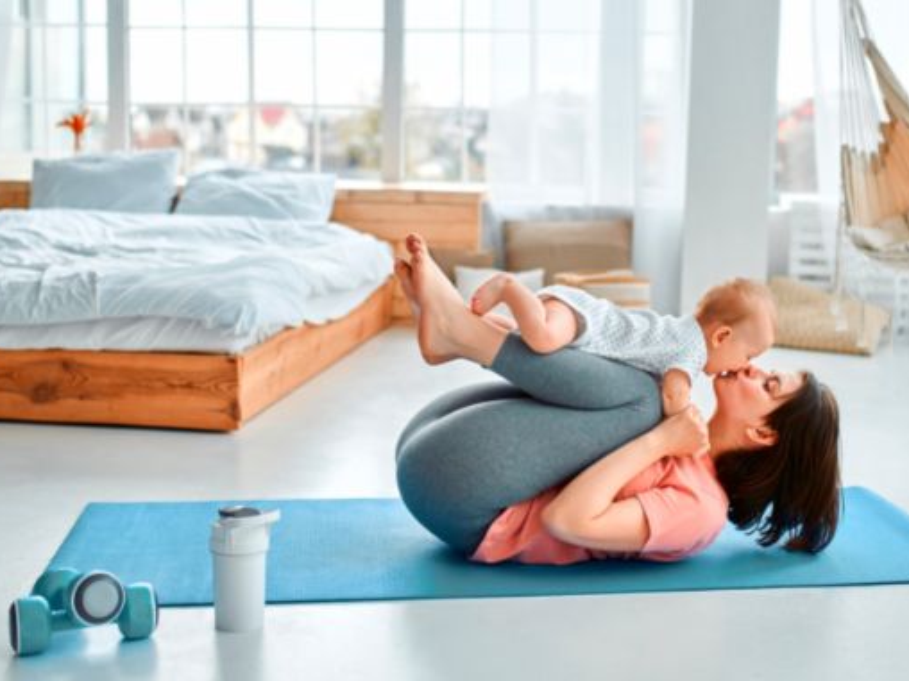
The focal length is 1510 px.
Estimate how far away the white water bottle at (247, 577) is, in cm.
273.0
